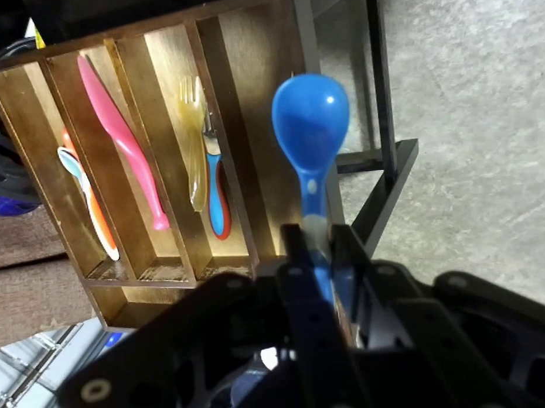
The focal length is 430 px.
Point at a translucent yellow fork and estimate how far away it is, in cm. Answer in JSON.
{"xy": [193, 107], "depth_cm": 37.3}
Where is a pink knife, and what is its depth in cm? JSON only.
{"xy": [106, 111], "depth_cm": 37.7}
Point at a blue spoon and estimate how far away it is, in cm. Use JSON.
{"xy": [310, 102], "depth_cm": 15.4}
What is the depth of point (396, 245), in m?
1.141
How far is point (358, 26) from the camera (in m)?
0.924
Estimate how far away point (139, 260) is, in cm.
45.3
